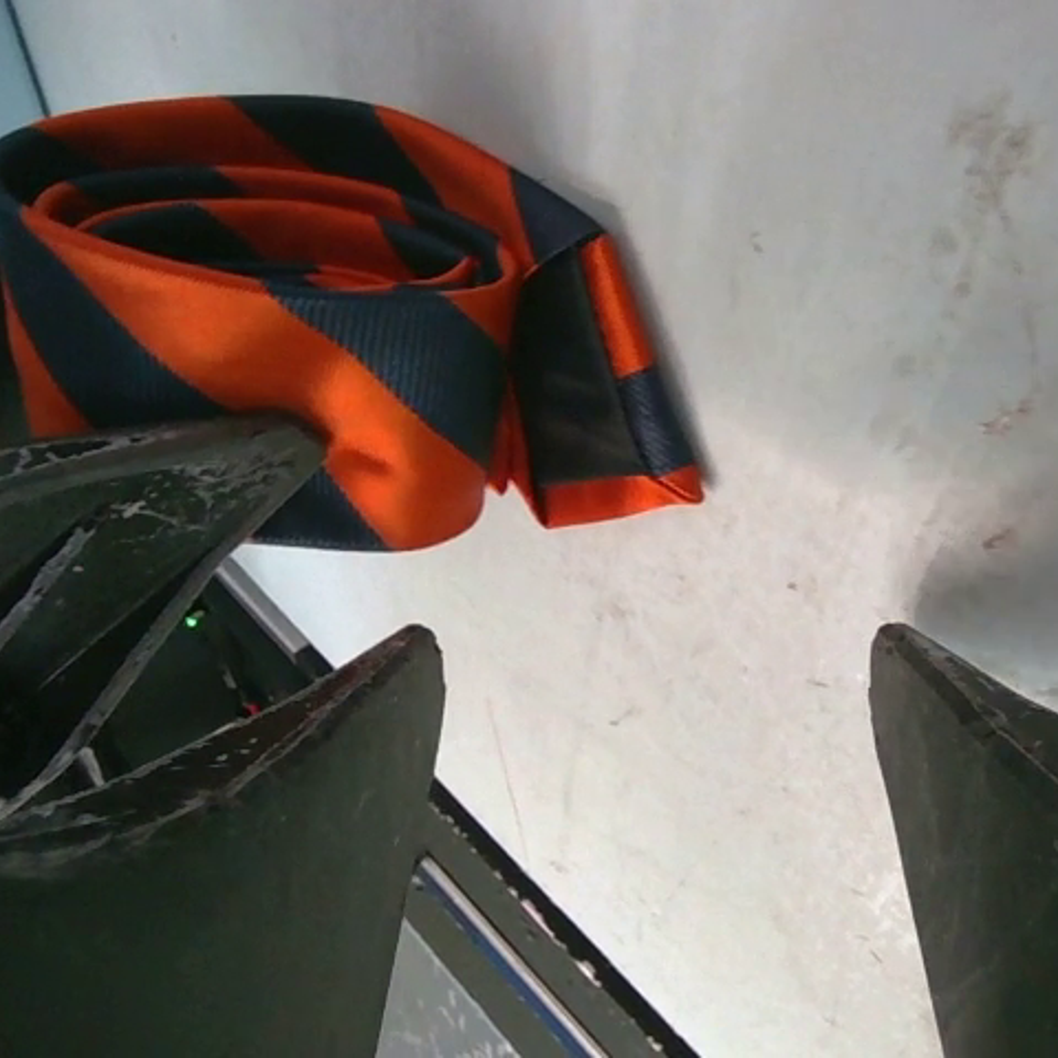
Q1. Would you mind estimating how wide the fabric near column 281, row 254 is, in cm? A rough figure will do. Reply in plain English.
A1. Roughly 10 cm.

